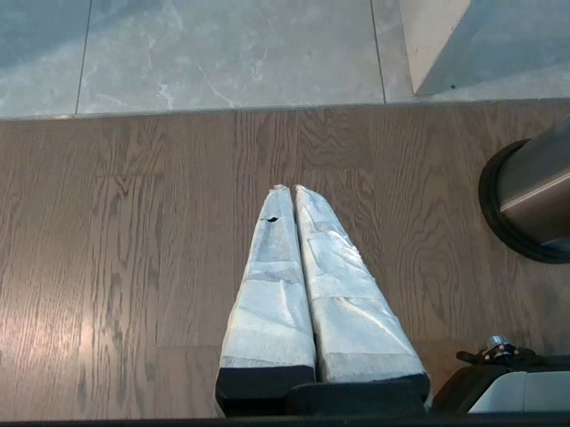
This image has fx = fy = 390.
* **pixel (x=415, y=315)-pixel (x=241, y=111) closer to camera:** pixel (x=415, y=315)
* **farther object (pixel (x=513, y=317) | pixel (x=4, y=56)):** pixel (x=4, y=56)
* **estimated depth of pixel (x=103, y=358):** 59.4 cm
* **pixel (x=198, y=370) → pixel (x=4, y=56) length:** 74.7 cm
